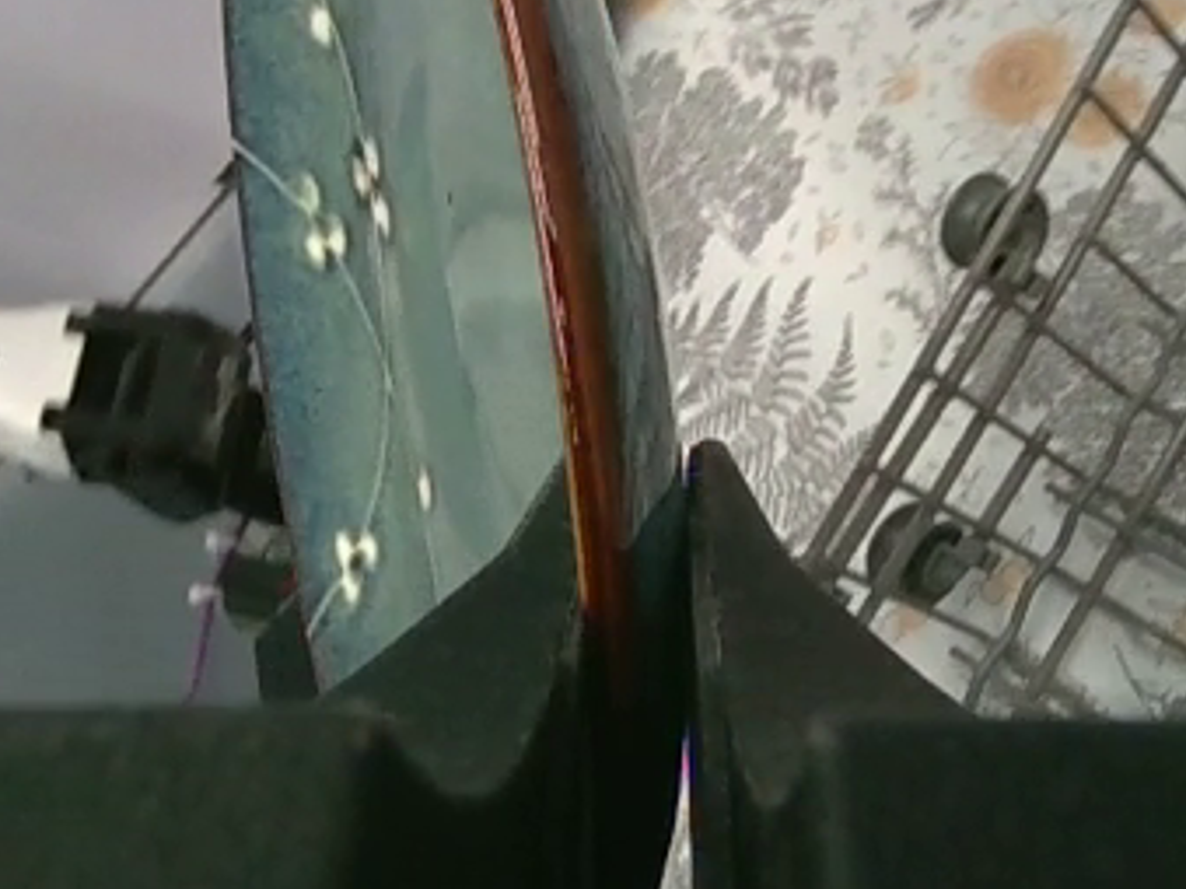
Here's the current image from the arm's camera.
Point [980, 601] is 0 inches above the work surface.
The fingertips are 11 inches off the work surface.
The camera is 15 inches above the work surface.
